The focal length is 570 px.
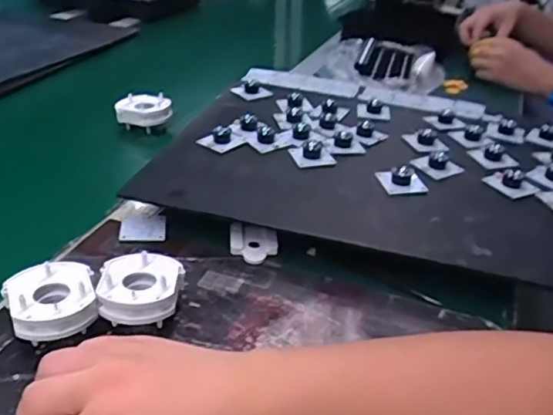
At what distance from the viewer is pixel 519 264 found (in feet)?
1.584

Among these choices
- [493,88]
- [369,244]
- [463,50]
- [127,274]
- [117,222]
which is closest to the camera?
[127,274]

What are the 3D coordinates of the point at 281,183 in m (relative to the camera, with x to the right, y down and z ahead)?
(0.005, -0.025, 0.579)

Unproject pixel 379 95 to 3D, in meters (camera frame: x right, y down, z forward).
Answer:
(0.156, -0.170, 0.862)

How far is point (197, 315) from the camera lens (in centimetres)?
45.9

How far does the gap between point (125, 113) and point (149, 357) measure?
49.8cm

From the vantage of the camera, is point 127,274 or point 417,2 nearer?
point 127,274

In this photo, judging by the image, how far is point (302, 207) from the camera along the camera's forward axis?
0.543 m

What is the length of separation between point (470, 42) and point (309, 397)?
103.3 cm

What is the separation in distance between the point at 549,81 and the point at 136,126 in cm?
77.9

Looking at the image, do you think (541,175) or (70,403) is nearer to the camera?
(70,403)

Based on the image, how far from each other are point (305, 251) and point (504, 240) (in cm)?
18.0

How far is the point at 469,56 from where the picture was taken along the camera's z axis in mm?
1156

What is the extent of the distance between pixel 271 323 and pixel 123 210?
21.6cm

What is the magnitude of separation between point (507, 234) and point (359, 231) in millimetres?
137

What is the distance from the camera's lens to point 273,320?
0.459 m

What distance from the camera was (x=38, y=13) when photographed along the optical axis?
121.3cm

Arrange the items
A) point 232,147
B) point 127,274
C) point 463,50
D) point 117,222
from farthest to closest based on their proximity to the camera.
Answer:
point 463,50
point 232,147
point 117,222
point 127,274

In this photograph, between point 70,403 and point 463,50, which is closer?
point 70,403

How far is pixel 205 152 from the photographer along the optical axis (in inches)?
24.43

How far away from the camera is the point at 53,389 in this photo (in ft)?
0.935

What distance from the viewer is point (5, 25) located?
110.9cm

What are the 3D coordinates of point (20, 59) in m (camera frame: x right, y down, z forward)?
(-0.430, -0.248, 0.954)
